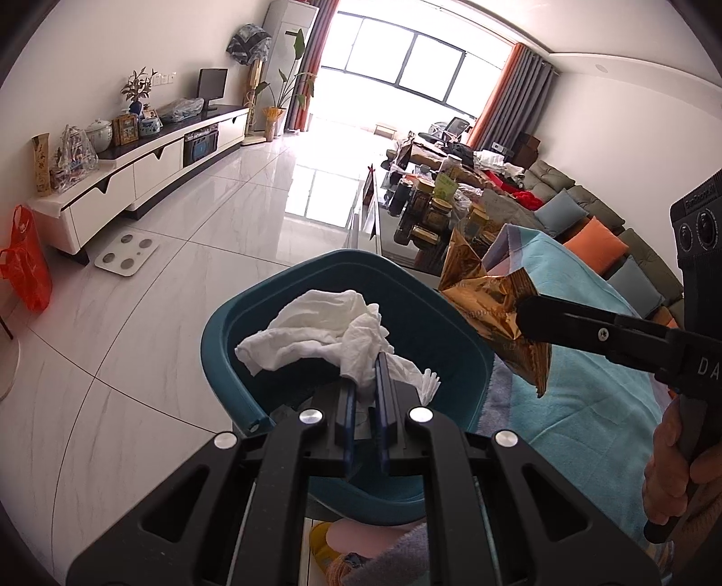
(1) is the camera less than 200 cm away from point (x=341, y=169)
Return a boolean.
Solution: false
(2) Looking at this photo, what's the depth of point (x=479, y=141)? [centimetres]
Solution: approximately 302.3 cm
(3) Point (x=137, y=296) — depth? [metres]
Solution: approximately 0.813 m
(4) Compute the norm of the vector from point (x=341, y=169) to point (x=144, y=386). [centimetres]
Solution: approximately 238.4 cm
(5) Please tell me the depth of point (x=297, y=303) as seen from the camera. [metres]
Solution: approximately 0.132 m
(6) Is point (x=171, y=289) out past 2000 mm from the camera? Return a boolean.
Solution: false
